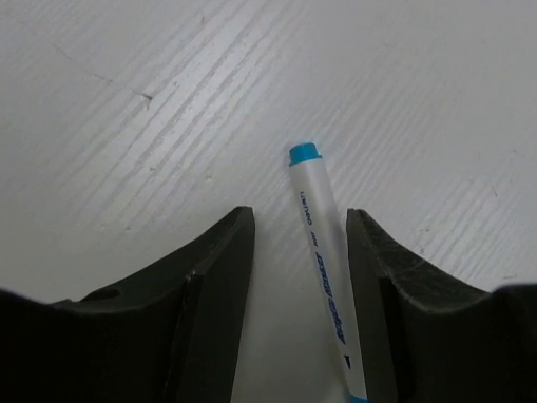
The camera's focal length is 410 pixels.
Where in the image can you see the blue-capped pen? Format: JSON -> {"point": [327, 271]}
